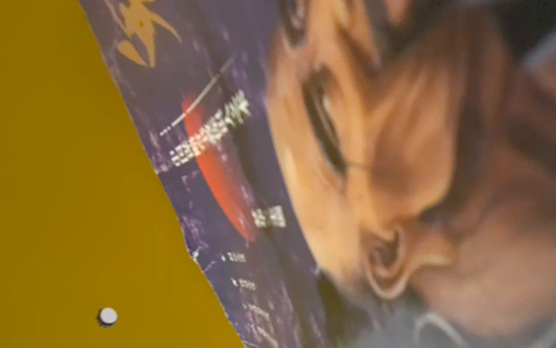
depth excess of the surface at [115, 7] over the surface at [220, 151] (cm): 2.6
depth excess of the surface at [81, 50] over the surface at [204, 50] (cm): 10.1
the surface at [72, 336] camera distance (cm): 16.9
